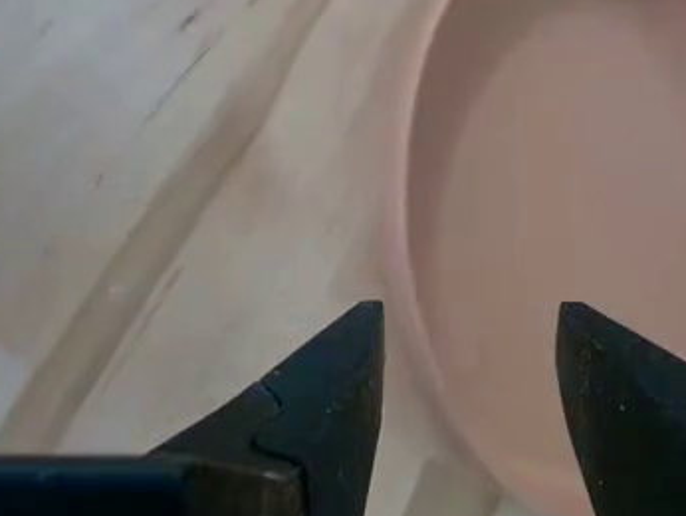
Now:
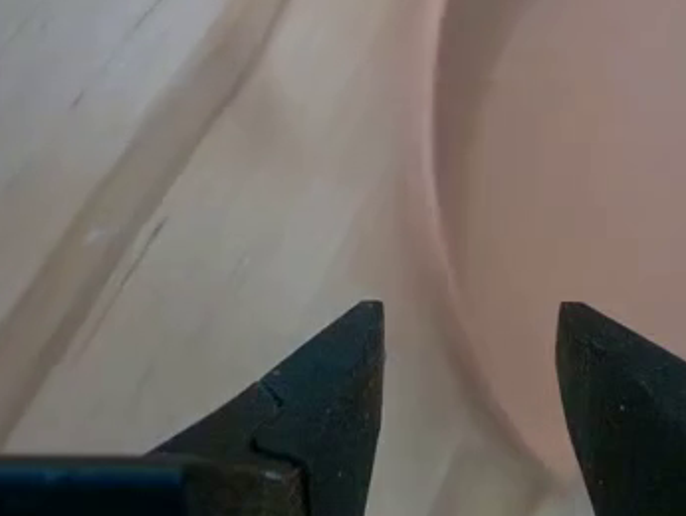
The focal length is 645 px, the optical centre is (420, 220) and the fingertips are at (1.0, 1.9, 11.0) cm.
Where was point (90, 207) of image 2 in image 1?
[115, 263]
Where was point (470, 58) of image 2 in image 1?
[441, 122]
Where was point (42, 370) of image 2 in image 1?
[75, 401]
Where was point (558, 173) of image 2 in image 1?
[517, 219]
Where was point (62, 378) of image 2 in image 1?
[91, 407]
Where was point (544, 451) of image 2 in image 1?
[496, 469]
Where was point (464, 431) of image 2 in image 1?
[431, 448]
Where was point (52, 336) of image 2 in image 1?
[83, 373]
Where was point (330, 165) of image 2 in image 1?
[317, 221]
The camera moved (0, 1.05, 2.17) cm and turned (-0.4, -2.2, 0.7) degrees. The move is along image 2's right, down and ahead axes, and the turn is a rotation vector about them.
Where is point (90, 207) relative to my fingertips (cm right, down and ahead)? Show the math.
Match in image 1: (115, 263)
Lens distortion: small
With the camera's turn undone = (115, 263) rotated by (0.4, 2.2, -0.7) degrees = (145, 261)
Shift in x = 145 - 90 = 55 px
Pixels from centre = 145 - 420 = -275 px
Depth = (focal length · move right - pixels from centre · move ahead) / shift = (645 · 0 - (-275) · 2.17) / 55 = (0 - (-596.75)) / 55 = 596.75 / 55 = 10.8 cm
Right of the camera = (x - centre x) · depth / focal length = (90 - 420) · 10.8 / 645 = -5.5 cm
Down from the camera = (y - centre y) · depth / focal length = (207 - 220) · 10.8 / 645 = -0.2 cm
From the fingertips = (right, down, depth) - fingertips = (-5.5, -0.2, 10.8) - (1.0, 1.9, 11.0) = (-6.5, -2.1, -0.2) cm
Between the fingers? no
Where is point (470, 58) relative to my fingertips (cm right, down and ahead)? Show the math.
Match in image 1: (441, 122)
Lens distortion: small
With the camera's turn undone = (441, 122) rotated by (0.4, 2.2, -0.7) degrees = (465, 117)
Shift in y = 117 - 58 = 59 px
Pixels from centre = 117 - 220 = -103 px
Depth = (focal length · move down - pixels from centre · move ahead) / shift = (645 · 1.05 - (-103) · 2.17) / 59 = (677.25 - (-223.51)) / 59 = 900.76 / 59 = 15.3 cm
Right of the camera = (x - centre x) · depth / focal length = (470 - 420) · 15.3 / 645 = 1.2 cm
Down from the camera = (y - centre y) · depth / focal length = (58 - 220) · 15.3 / 645 = -3.8 cm
From the fingertips = (right, down, depth) - fingertips = (1.2, -3.8, 15.3) - (1.0, 1.9, 11.0) = (0.2, -5.7, 4.3) cm
Between the fingers? no
